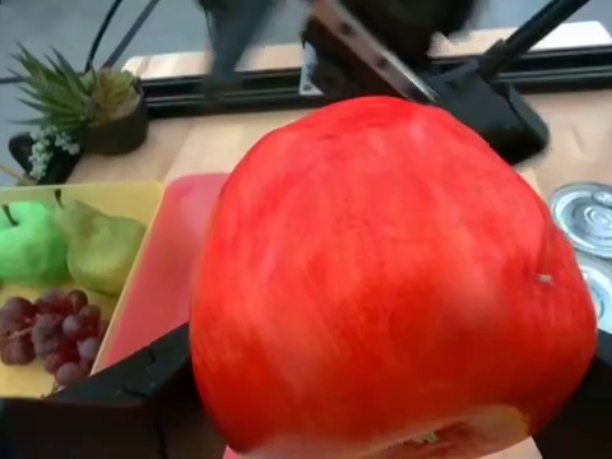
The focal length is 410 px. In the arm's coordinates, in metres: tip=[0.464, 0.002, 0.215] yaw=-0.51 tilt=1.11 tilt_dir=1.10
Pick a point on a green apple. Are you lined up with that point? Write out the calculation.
Green apple: at (18, 241)
Where the gripper would land if it went straight down: (367, 305)
Offset right in the image ≈ -0.284 m
Offset up in the image ≈ 0.170 m
Image right, in the arm's axes = (cos(yaw), sin(yaw)) = (cos(-0.51), sin(-0.51)) = (0.873, -0.488)
Image up, in the arm's axes = (-sin(yaw), cos(yaw)) = (0.488, 0.873)
Move = offset right · image right + offset up · image up = -0.284 · (0.873, -0.488) + 0.170 · (0.488, 0.873) = (-0.165, 0.287) m
New position = tip + move = (0.464, 0.002) + (-0.165, 0.287) = (0.299, 0.289) m
Distance to move = √((-0.165)² + 0.287²) = 0.331 m
Lined up (within 0.02 m)? 0.331 ≥ 0.02, so no
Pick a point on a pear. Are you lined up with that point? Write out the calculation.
Pear: at (103, 236)
Where the gripper would land if it went straight down: (367, 305)
Offset right in the image ≈ -0.208 m
Offset up in the image ≈ 0.169 m
Image right, in the arm's axes = (cos(yaw), sin(yaw)) = (cos(-0.51), sin(-0.51)) = (0.873, -0.488)
Image up, in the arm's axes = (-sin(yaw), cos(yaw)) = (0.488, 0.873)
Move = offset right · image right + offset up · image up = -0.208 · (0.873, -0.488) + 0.169 · (0.488, 0.873) = (-0.099, 0.249) m
New position = tip + move = (0.464, 0.002) + (-0.099, 0.249) = (0.365, 0.251) m
Distance to move = √((-0.099)² + 0.249²) = 0.268 m
Lined up (within 0.02 m)? 0.268 ≥ 0.02, so no
